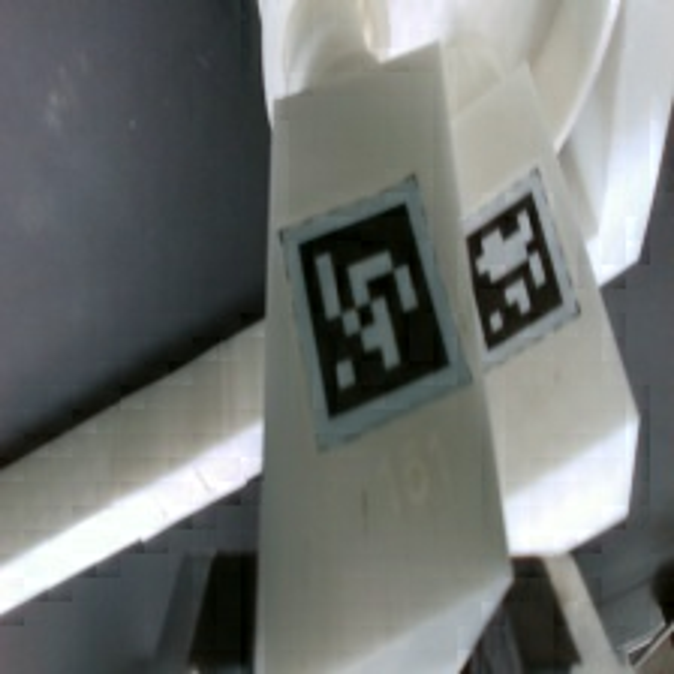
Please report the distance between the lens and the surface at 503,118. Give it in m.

~0.138 metres

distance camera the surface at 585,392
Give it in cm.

~11.8 centimetres

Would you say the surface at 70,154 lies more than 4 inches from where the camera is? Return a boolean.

True

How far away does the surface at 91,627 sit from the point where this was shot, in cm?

~30.6 centimetres

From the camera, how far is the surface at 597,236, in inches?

~7.0 inches

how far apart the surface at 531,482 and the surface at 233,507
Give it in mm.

~193 millimetres

